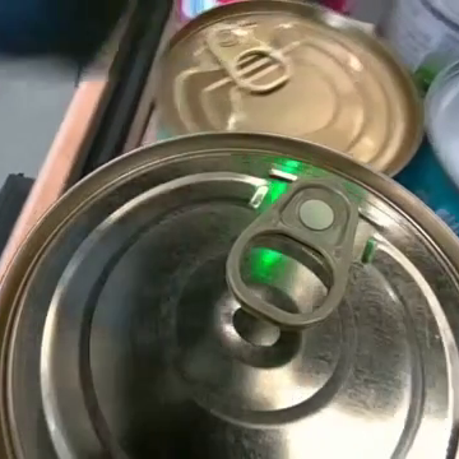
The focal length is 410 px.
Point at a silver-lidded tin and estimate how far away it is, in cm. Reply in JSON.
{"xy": [262, 300], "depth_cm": 7.6}
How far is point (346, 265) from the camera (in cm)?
7.7
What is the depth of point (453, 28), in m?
0.15
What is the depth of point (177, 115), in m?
0.12
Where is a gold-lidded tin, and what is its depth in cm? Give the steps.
Position in the image: (279, 68)
Endpoints: (165, 55), (421, 102)
Size in pixels = √((421 − 165)² + (102 − 55)²) = 260 px
Physical size ≈ 8.2 cm
Depth = focal length × physical size ÷ size in pixels = 410 × 8.2 ÷ 260 = 12.9 cm
